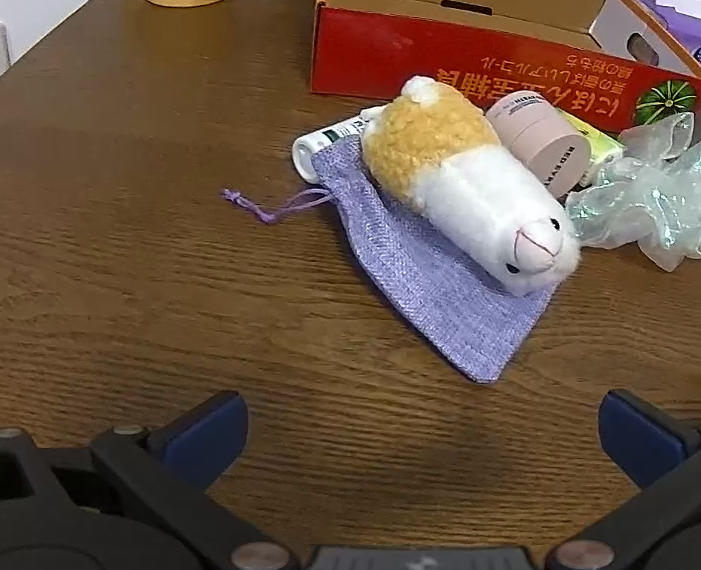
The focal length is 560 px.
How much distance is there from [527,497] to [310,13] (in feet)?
1.510

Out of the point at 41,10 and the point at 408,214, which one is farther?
the point at 41,10

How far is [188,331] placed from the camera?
9.73 inches

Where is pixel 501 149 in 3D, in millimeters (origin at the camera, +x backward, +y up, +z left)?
(-249, 64, -70)

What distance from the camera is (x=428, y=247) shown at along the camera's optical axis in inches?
10.44

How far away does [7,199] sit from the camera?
0.938 ft

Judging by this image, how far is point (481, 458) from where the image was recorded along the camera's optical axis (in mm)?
222

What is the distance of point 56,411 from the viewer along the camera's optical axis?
212mm

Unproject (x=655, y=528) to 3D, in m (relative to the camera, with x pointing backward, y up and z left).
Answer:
(-0.062, -0.034, -0.040)

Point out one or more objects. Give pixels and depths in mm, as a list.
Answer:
- open red cardboard box (489, 55): 362 mm
- lilac drawstring pouch (429, 270): 259 mm
- pink cylinder tub (541, 137): 298 mm
- plush alpaca (473, 189): 239 mm
- wooden table (57, 279): 256 mm
- crumpled iridescent bag (674, 212): 279 mm

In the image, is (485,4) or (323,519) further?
(485,4)

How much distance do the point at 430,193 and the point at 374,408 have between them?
98 mm

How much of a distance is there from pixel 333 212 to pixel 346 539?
0.177 m

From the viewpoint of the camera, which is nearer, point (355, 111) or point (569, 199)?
point (569, 199)

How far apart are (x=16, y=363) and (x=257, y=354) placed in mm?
116

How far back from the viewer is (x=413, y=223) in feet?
0.882

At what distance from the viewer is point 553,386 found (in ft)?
0.818

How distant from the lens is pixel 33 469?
3.08 inches
